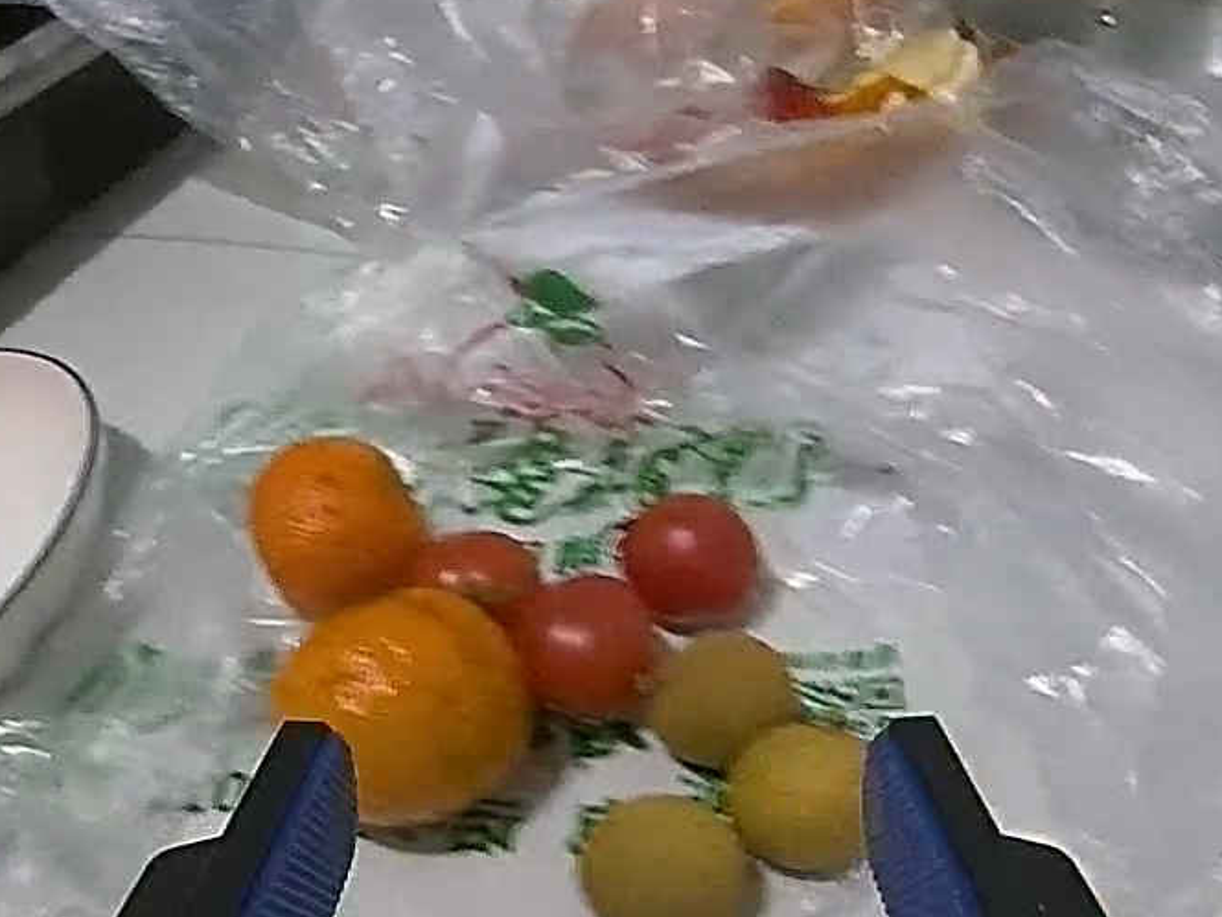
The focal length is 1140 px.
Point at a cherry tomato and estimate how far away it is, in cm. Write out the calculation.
Location: (587, 638)
Opposite edges: (566, 580), (612, 718)
Size in the image = sqrt((612 - 566)^2 + (718 - 580)^2) = 145 px
True size: about 2.7 cm
Depth = focal length * true size / size in the image = 1140 * 2.7 / 145 = 21.2 cm
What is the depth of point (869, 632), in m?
0.223
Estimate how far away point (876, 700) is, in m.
0.209
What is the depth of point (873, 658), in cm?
21.8
